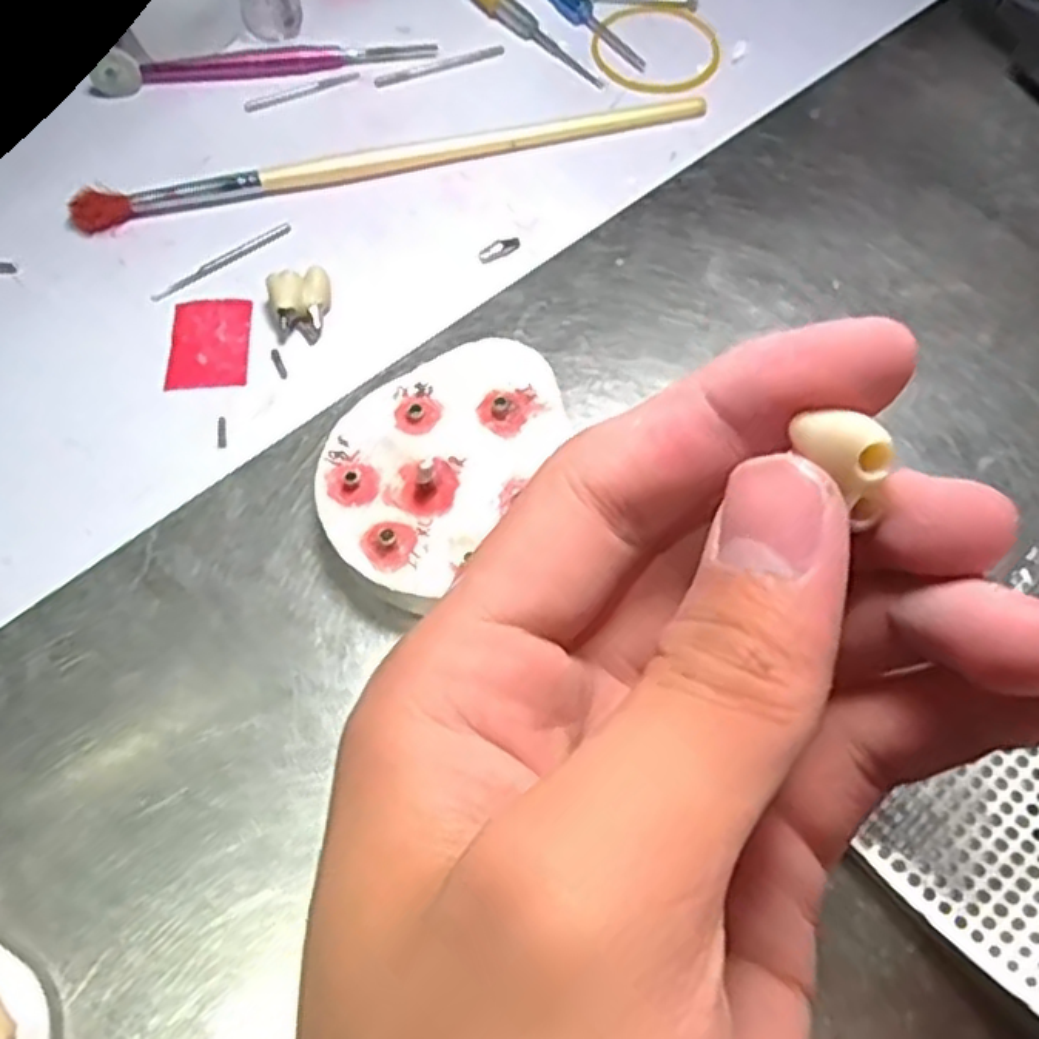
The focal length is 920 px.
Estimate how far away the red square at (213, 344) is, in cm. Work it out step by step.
Opposite edges: (207, 300), (207, 388)
Actual span across the view ≈ 2.3 cm
Span in pixels = 388 − 300 = 88 px
Distance from the camera = focal length × actual span ÷ span in pixels = 920 × 2.3 ÷ 88 = 24.0 cm
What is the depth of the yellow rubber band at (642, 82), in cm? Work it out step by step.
Opposite edges: (589, 49), (721, 49)
Actual span across the view ≈ 4.2 cm
Span in pixels = 721 − 589 = 132 px
Distance from the camera = focal length × actual span ÷ span in pixels = 920 × 4.2 ÷ 132 = 29.3 cm
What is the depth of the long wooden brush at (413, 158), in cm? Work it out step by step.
Opposite edges: (67, 214), (695, 118)
Actual span across the view ≈ 18.6 cm
Span in pixels = √((695 − 67)² + (214 − 118)²) = 635 px
Distance from the camera = focal length × actual span ÷ span in pixels = 920 × 18.6 ÷ 635 = 26.9 cm
